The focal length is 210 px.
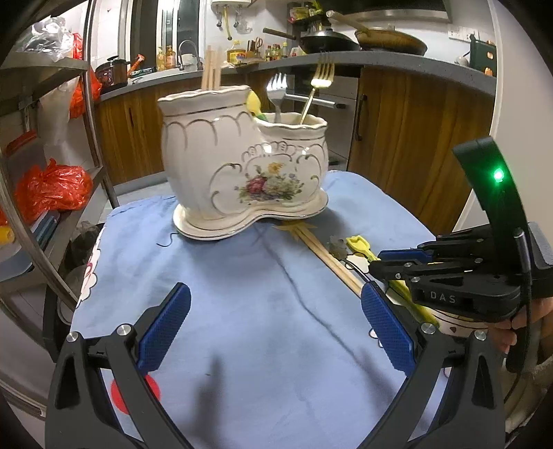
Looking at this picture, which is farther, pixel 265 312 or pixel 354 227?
pixel 354 227

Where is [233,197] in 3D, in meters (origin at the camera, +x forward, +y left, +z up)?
(0.186, 0.036, 0.026)

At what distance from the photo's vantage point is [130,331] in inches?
2.39

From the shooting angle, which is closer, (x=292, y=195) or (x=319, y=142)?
(x=319, y=142)

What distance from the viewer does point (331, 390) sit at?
4.16 inches

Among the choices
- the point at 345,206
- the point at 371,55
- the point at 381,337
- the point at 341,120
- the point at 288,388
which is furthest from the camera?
the point at 341,120

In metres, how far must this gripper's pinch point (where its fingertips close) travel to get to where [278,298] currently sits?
0.043

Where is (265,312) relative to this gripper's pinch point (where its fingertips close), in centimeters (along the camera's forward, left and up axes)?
(2.5, 0.6, -3.2)

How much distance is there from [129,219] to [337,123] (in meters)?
0.668

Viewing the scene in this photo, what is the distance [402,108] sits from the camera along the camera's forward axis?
0.399 metres

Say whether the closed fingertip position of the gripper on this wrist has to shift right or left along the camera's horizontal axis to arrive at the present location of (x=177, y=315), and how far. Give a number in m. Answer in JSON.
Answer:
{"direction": "left", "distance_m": 0.048}

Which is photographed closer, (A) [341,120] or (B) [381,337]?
(B) [381,337]

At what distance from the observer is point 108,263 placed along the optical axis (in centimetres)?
16.9

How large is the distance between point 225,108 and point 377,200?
0.254 metres

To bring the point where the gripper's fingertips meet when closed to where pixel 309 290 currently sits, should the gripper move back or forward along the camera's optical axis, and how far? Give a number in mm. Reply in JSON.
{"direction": "forward", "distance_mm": 43}

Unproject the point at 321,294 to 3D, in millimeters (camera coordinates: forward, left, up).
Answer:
(170, -40, -57)

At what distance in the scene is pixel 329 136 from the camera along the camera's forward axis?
70.0cm

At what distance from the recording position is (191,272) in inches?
7.13

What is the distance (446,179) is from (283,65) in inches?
31.98

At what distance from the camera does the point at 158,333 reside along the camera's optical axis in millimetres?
72

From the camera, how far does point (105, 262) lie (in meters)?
0.169

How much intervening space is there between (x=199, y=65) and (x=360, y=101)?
1.576m

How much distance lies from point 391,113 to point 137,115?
4.661 feet

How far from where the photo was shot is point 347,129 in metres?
0.609

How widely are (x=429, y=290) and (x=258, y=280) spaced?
137 mm

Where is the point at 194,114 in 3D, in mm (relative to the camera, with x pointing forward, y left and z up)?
(135, 60, 84)

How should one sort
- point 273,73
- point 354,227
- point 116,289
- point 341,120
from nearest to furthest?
point 116,289 → point 354,227 → point 341,120 → point 273,73
